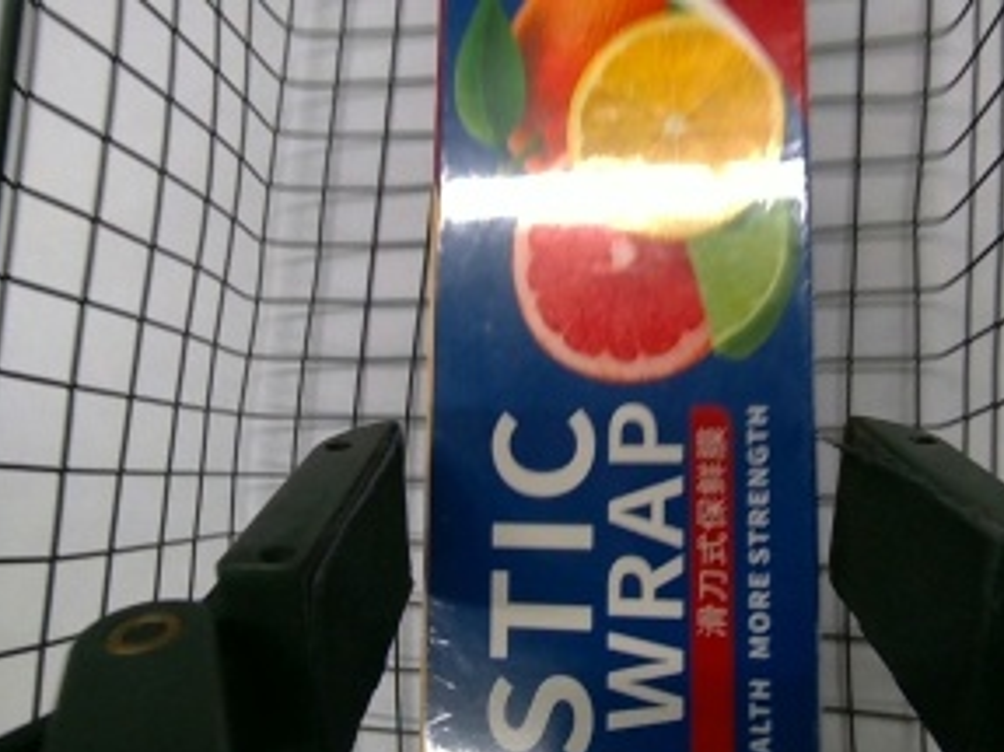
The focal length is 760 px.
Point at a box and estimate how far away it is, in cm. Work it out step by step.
Location: (624, 529)
Opposite edges: (435, 419), (809, 419)
Span in the image = 809 − 435 = 374 px
Real span ≈ 4.7 cm
Depth = focal length × real span ÷ span in the image = 760 × 4.7 ÷ 374 = 9.6 cm
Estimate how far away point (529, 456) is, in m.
0.099
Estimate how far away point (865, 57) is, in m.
0.151
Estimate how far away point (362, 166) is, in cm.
17.4
